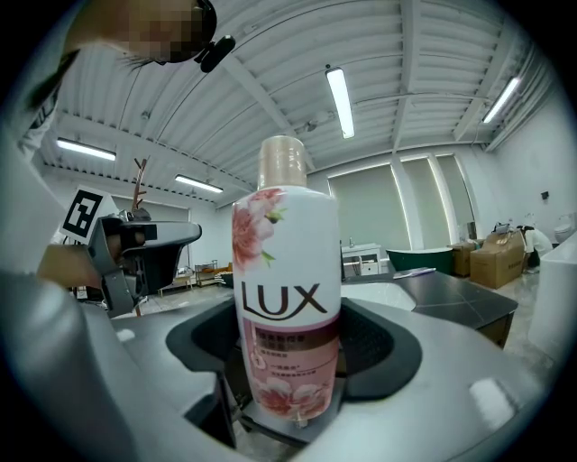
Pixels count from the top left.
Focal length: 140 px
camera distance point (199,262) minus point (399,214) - 1.65m.
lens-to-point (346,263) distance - 2.77m.
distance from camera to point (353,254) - 2.29m.
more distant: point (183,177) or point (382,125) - Point (183,177).
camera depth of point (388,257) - 2.54m.
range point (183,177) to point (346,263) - 3.86m.
